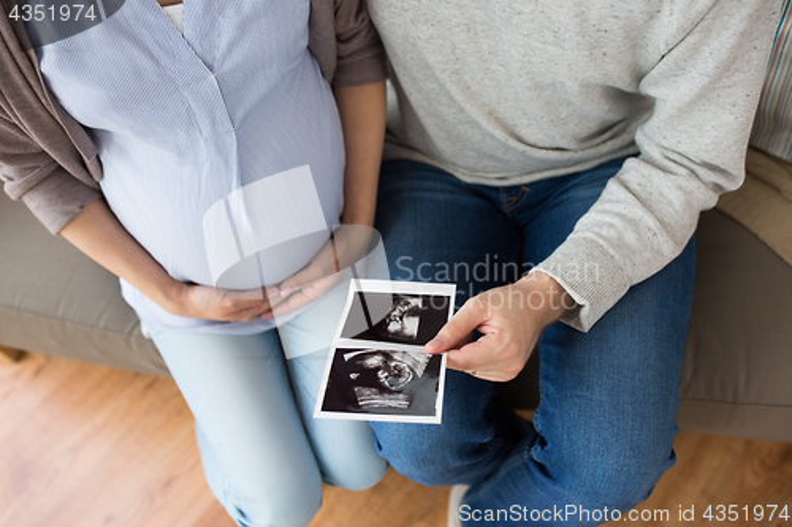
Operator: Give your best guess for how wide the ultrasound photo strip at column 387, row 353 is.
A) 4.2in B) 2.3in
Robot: A
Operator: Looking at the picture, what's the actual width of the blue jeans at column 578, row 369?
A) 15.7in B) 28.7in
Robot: A
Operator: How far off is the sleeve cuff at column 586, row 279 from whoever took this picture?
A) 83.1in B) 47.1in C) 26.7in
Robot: C
